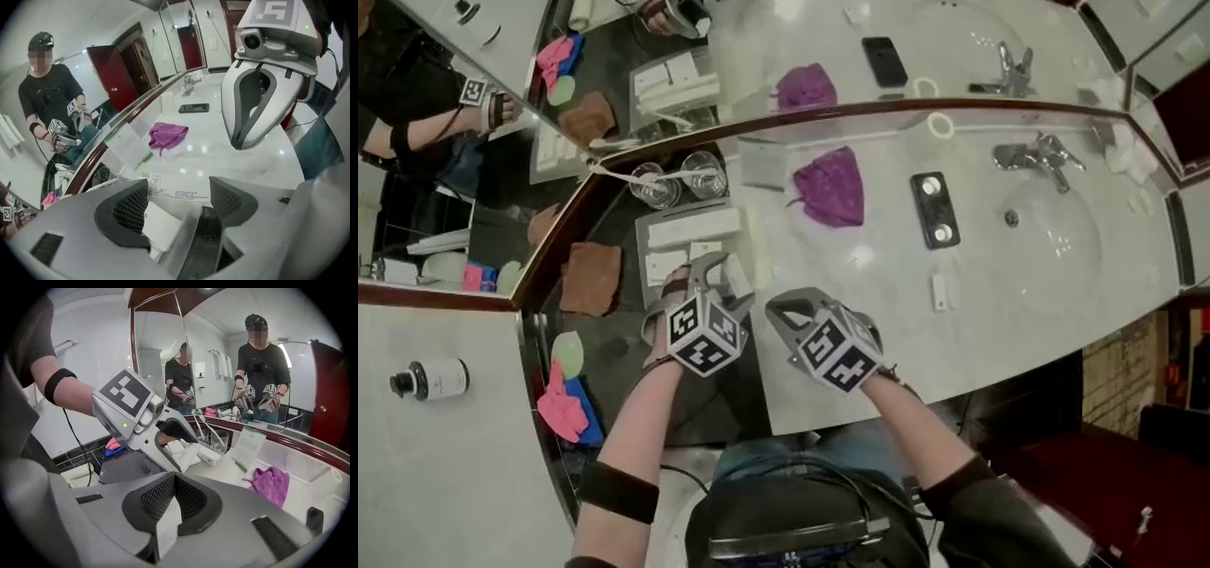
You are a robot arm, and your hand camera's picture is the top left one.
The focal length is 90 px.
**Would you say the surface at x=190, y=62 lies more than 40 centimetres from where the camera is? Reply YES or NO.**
YES.

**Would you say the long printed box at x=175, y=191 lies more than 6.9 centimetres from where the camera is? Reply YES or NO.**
YES.

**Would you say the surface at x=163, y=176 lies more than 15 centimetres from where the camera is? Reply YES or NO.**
NO.

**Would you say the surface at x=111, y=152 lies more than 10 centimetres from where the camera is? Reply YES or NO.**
YES.

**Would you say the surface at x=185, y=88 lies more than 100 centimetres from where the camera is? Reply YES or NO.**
NO.

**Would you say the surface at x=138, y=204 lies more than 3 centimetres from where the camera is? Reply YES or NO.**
YES.

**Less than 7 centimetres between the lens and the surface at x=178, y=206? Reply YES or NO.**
NO.

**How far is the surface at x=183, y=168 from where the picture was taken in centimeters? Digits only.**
26.0

